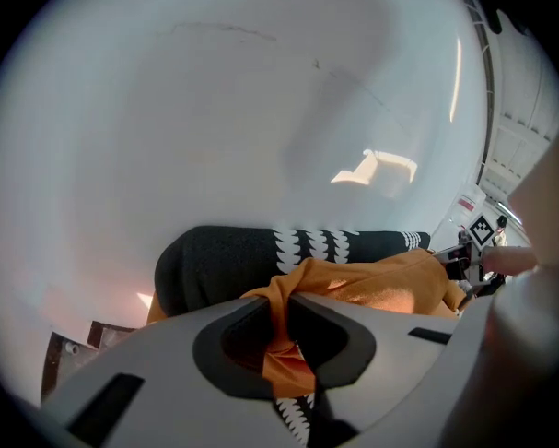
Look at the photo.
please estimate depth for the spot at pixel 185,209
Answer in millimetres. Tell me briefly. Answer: Seen from the camera, the spot at pixel 185,209 lies at a depth of 180 millimetres.
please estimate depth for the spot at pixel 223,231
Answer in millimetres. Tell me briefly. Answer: Seen from the camera, the spot at pixel 223,231 lies at a depth of 214 millimetres.
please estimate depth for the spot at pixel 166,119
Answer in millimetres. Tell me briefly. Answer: Seen from the camera, the spot at pixel 166,119 lies at a depth of 111 millimetres.
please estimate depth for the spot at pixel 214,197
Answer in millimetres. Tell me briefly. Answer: Seen from the camera, the spot at pixel 214,197 lies at a depth of 187 millimetres.
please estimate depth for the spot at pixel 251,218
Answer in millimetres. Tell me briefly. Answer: Seen from the camera, the spot at pixel 251,218 lies at a depth of 229 millimetres.
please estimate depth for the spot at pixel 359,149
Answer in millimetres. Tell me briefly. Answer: Seen from the camera, the spot at pixel 359,149 lies at a depth of 225 millimetres.
